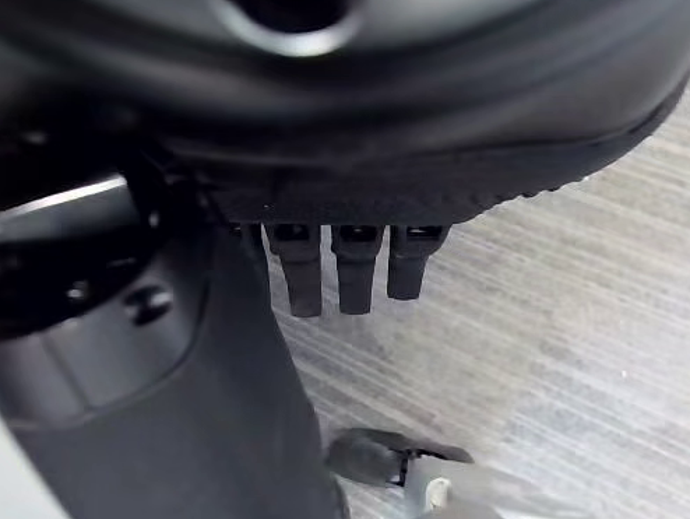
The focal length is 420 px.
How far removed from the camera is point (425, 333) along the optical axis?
51.7cm

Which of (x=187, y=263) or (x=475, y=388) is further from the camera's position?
(x=475, y=388)

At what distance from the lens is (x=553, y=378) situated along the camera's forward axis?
0.49m

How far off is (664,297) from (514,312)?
0.17 metres

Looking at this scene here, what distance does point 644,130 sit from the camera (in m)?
0.08

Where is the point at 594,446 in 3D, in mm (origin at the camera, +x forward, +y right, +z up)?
(474, 283, -213)

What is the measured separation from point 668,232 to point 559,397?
9.04 inches

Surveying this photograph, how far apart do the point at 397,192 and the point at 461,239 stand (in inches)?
18.78

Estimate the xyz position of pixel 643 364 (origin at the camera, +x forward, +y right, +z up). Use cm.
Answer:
(47.4, 33.9, -11.9)

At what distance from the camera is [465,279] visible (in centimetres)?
51.4

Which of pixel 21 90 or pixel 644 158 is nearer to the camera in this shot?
pixel 21 90

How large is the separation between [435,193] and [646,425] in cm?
55.5

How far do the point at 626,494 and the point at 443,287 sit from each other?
0.993ft

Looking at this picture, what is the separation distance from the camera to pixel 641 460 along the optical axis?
1.522 ft

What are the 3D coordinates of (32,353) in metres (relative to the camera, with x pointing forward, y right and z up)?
(0.035, -0.026, -0.008)

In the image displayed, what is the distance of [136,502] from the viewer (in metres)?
0.04

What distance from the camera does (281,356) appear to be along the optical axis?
6.3 centimetres

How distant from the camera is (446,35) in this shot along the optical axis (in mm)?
49

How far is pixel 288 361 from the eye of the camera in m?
0.07

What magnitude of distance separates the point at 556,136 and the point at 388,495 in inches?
21.83

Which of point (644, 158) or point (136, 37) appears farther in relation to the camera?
point (644, 158)
